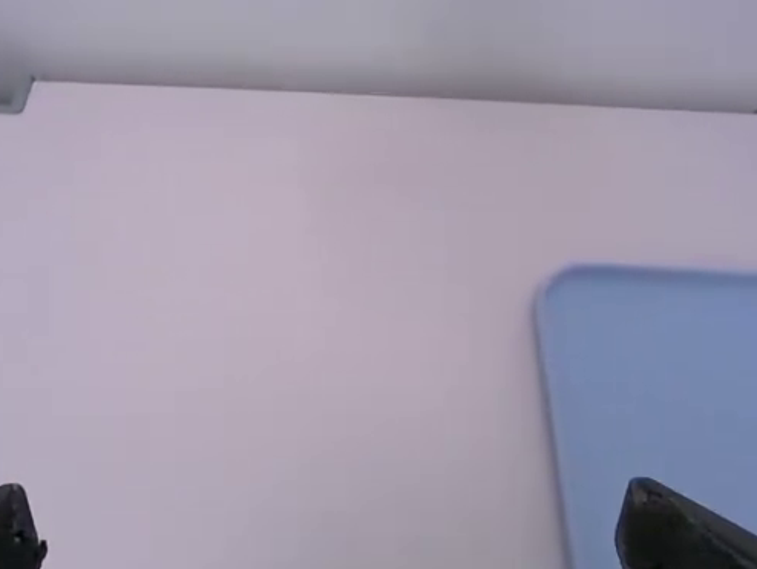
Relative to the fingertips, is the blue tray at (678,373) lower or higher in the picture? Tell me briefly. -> In the picture, the blue tray at (678,373) appears higher than the fingertips.
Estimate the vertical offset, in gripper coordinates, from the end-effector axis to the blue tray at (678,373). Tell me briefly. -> Go 10.8 cm down.
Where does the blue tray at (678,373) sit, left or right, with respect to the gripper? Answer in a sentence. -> Relative to the gripper, the blue tray is on the right.
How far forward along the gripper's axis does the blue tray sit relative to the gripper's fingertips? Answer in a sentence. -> Moving straight along its axis, the tool tip reaches the level of the blue tray after 20.7 cm.
